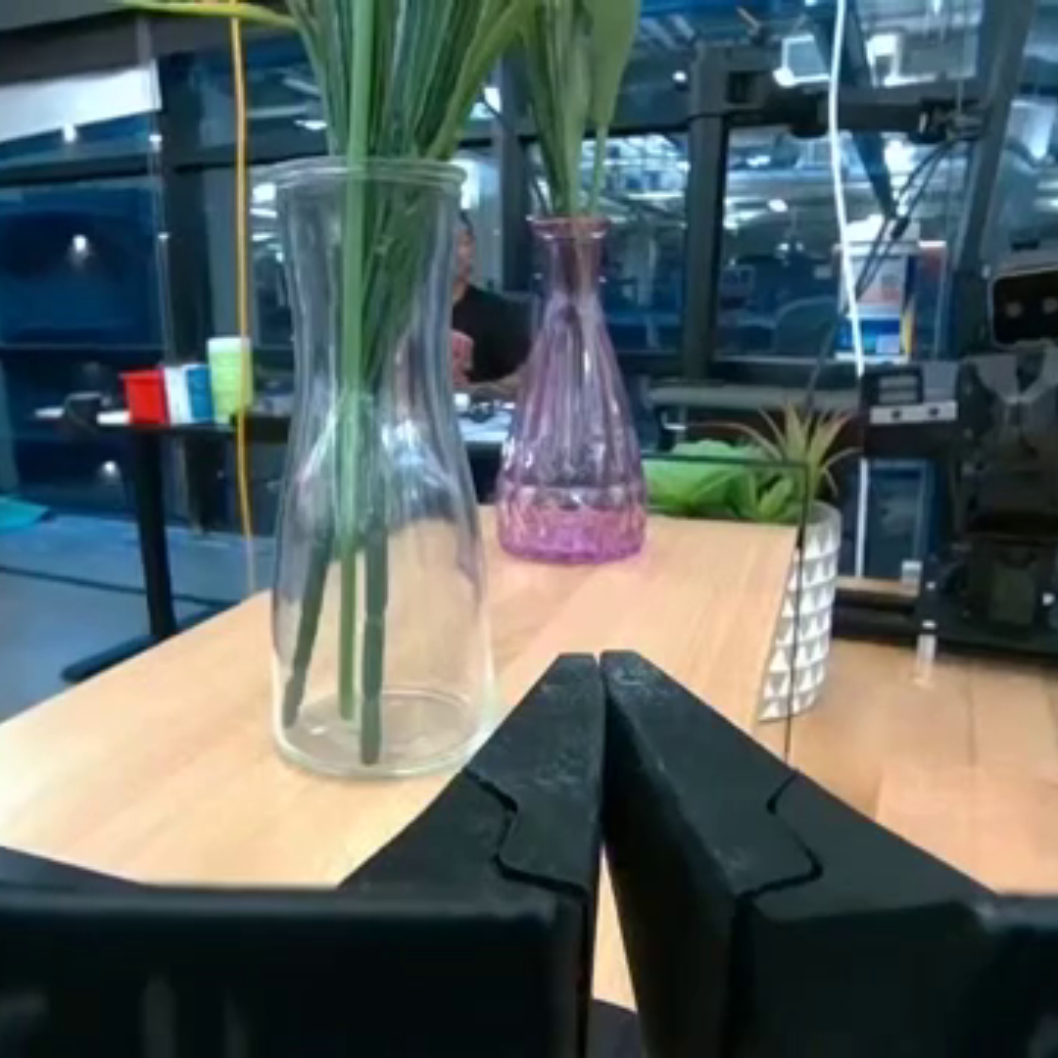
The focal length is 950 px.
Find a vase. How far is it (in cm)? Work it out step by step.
Location: (380, 606)
Opposite edges: (373, 159), (383, 773)
Size in the image = sqrt((383 - 373)^2 + (773 - 159)^2) = 614 px
Actual size ≈ 14.5 cm
Depth = focal length * actual size / size in the image = 950 * 14.5 / 614 = 22.4 cm
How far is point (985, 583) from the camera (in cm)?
69.7
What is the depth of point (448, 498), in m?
0.24
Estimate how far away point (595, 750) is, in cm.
8.1
